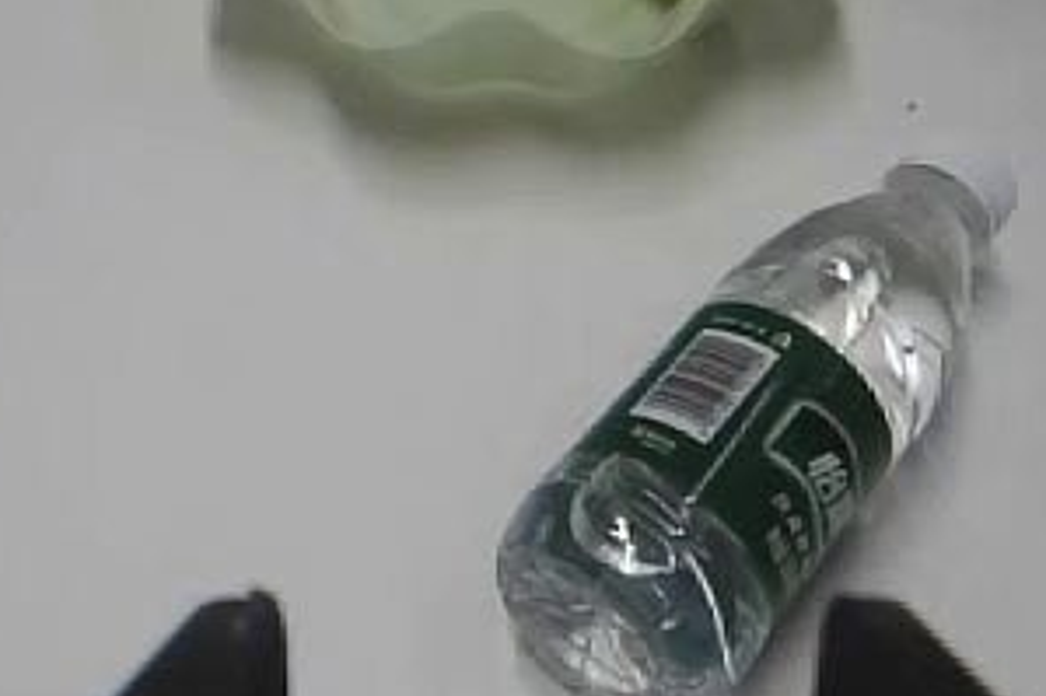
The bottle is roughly 54 mm across.
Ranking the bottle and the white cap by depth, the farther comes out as the white cap.
